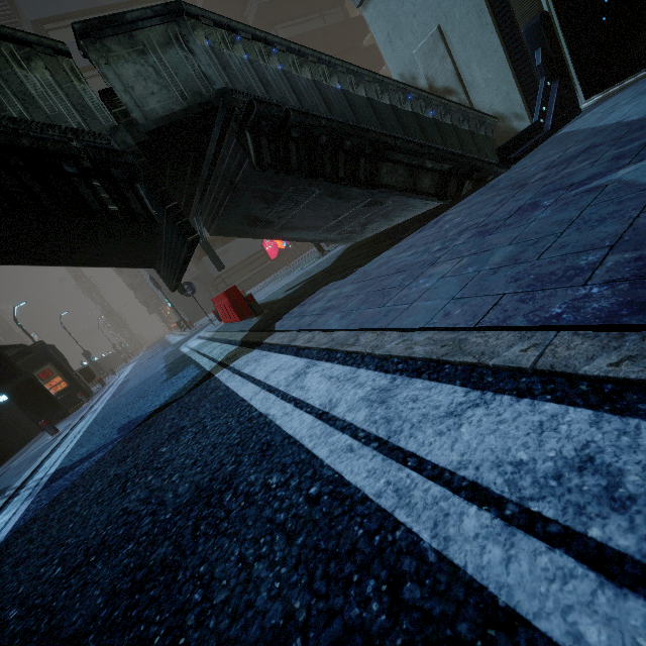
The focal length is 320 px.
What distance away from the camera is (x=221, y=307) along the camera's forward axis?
32.9 ft

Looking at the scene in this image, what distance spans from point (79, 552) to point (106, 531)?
20 cm

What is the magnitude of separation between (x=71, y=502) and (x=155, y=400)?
8.22 ft

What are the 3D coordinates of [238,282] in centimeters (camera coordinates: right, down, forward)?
(-609, -295, 2334)

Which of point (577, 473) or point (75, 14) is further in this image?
point (75, 14)

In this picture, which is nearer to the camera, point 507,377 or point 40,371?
point 507,377

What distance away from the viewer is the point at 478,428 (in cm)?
129

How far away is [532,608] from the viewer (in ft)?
2.47

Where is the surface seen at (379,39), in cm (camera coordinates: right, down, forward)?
(179, -906, 1034)

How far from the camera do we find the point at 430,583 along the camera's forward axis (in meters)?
0.91

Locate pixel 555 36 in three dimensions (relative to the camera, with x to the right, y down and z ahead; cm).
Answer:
(508, -625, 705)

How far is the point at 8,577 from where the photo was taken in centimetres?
256

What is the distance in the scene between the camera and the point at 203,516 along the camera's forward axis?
1813 mm

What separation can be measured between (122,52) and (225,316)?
23.1 feet

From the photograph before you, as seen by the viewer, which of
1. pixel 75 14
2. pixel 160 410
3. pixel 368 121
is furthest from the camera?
pixel 75 14

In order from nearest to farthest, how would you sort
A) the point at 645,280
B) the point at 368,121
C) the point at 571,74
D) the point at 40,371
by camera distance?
1. the point at 645,280
2. the point at 368,121
3. the point at 571,74
4. the point at 40,371

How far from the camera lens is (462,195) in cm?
650

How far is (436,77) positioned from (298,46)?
7180mm

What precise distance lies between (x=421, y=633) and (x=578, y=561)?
16.8 inches

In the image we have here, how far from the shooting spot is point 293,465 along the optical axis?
1.76 meters

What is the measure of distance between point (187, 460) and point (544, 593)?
99.1 inches

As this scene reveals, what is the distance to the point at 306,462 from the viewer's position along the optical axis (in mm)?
1718

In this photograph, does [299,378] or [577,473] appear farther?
[299,378]
